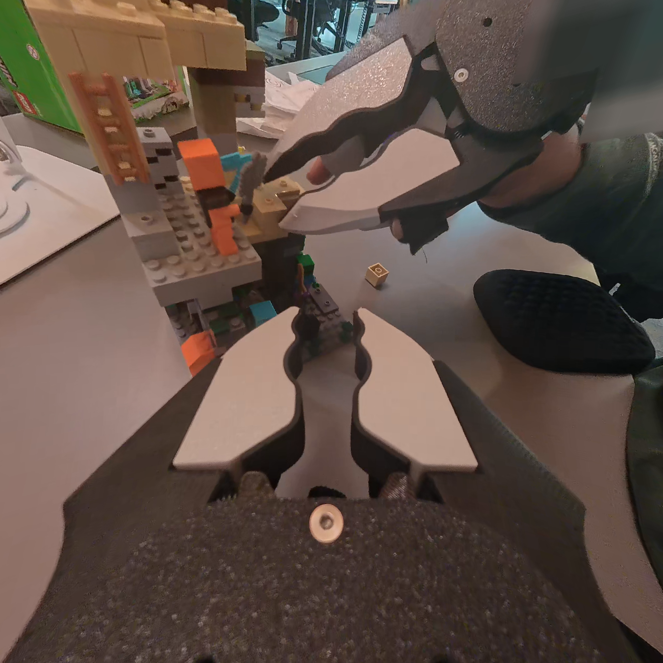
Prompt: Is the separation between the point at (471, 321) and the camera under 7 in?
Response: no

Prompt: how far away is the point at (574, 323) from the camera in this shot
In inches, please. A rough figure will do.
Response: Depth: 11 in.

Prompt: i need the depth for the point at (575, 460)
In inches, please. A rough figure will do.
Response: Roughly 8 in from the viewpoint.

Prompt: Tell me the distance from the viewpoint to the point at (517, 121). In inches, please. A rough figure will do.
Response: About 5 in.

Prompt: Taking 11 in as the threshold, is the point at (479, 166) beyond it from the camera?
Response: no

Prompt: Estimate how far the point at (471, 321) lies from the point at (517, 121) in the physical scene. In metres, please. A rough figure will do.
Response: Just about 0.20 m.

